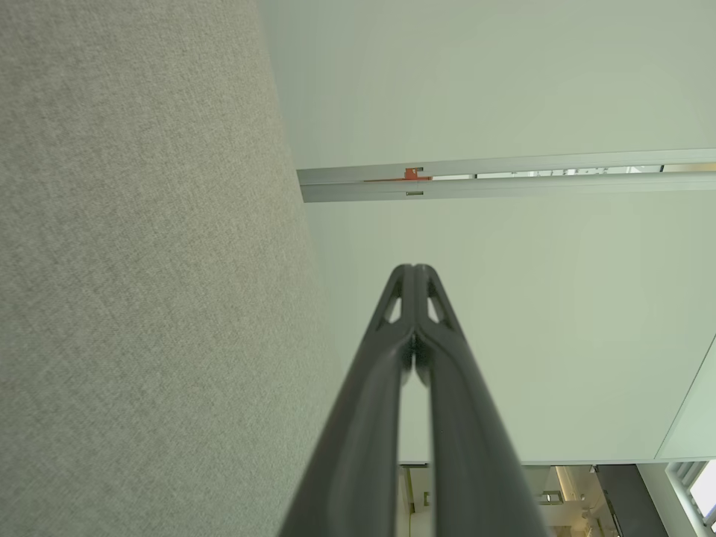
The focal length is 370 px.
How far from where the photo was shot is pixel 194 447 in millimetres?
231

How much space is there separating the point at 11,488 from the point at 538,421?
3.770ft

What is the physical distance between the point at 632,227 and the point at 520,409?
23.47 inches

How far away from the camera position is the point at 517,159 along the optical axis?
627mm

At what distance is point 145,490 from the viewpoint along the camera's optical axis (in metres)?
0.20

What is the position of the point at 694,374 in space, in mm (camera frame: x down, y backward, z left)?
(279, -831, -869)

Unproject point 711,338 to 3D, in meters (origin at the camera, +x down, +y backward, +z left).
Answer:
(0.174, -0.767, -0.853)

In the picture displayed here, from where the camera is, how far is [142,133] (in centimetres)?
19.5

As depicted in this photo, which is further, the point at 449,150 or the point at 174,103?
the point at 449,150

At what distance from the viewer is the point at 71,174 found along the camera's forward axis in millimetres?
160

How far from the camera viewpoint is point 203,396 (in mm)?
241

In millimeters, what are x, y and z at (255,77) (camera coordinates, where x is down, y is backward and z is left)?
(-168, -323, 89)

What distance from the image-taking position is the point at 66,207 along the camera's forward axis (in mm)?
158

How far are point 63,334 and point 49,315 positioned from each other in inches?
0.39

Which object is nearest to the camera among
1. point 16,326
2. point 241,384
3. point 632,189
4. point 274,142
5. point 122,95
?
point 16,326

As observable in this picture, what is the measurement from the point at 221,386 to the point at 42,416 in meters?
0.11

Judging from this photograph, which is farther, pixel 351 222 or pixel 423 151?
pixel 351 222

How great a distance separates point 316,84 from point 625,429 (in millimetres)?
1222

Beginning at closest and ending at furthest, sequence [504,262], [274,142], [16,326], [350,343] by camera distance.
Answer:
[16,326]
[274,142]
[504,262]
[350,343]

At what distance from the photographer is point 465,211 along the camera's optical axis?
71.1 centimetres

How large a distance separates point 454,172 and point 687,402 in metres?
0.94

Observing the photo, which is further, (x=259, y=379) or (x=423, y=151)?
(x=423, y=151)

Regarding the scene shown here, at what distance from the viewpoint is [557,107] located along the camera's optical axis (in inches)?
22.51
